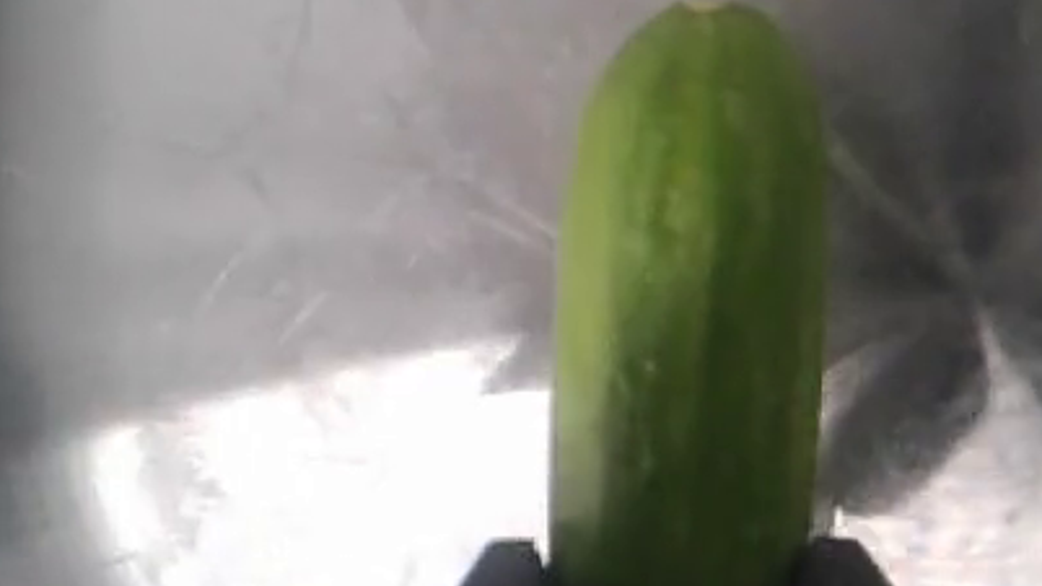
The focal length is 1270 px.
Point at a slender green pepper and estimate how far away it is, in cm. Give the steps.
Location: (690, 353)
Endpoints: (549, 484), (811, 493)
Size in pixels = √((811 − 549)² + (493 − 484)²) = 262 px
True size ≈ 2.3 cm
Distance = focal length × true size ÷ size in pixels = 1270 × 2.3 ÷ 262 = 11.1 cm
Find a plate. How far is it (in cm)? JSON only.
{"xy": [224, 117], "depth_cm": 14.7}
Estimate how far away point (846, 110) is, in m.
0.133
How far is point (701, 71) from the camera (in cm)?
10.8
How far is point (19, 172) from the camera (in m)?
0.150
